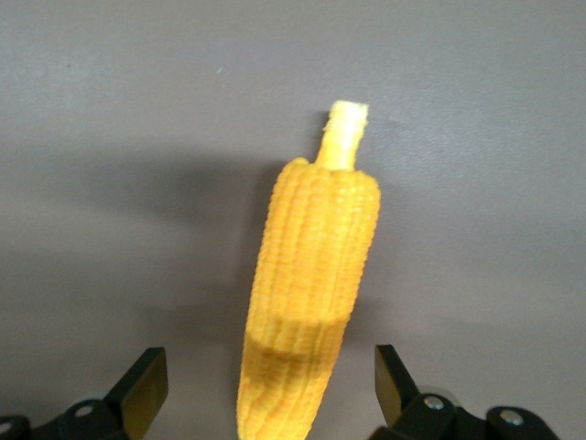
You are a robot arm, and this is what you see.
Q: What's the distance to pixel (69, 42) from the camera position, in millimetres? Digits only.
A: 178
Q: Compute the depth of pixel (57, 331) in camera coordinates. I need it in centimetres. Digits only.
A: 20.7
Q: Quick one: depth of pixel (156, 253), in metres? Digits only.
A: 0.196
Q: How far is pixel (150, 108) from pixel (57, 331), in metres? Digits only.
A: 0.141
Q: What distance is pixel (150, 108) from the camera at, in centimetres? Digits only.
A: 18.3
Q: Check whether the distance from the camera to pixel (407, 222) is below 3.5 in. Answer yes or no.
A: No
